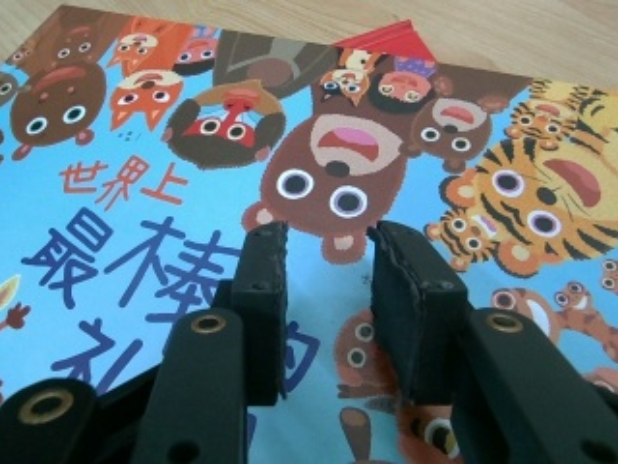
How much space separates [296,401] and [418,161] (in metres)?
0.078

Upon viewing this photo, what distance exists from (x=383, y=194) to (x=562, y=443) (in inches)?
3.46

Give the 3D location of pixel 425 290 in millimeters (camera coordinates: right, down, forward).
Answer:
(19, 10, 70)

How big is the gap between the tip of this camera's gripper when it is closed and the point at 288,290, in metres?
0.015

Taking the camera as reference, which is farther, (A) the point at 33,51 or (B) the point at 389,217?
(A) the point at 33,51

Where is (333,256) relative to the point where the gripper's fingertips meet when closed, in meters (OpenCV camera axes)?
(0.001, 0.000, 0.007)

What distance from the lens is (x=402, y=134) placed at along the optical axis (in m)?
0.137

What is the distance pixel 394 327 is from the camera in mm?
81

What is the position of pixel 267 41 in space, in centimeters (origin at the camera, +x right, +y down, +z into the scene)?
(-1.7, -7.7, 16.8)

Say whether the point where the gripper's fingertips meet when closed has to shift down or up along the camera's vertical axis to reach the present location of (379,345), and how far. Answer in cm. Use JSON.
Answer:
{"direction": "down", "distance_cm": 2.2}

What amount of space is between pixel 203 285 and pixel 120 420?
0.197ft

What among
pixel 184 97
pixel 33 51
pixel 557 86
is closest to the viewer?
pixel 557 86

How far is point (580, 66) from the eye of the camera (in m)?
0.169

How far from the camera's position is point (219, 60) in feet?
0.547

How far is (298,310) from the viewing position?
11.3 cm

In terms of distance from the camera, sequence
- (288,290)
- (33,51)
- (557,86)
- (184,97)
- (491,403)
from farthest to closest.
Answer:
(33,51) → (184,97) → (557,86) → (288,290) → (491,403)

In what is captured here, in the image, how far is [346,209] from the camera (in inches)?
4.96

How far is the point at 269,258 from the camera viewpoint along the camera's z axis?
81 millimetres

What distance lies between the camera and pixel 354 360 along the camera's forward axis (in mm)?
105

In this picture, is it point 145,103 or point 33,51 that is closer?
point 145,103

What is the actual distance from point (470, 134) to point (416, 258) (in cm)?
7.2

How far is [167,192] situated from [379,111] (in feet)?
0.250

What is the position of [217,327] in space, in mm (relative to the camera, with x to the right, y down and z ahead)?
(-15, 15, 66)

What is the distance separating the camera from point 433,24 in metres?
0.192

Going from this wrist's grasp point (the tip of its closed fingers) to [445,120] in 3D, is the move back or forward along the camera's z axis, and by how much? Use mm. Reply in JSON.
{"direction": "forward", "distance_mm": 25}

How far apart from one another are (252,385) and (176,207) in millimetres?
77

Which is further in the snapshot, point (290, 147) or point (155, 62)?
point (155, 62)
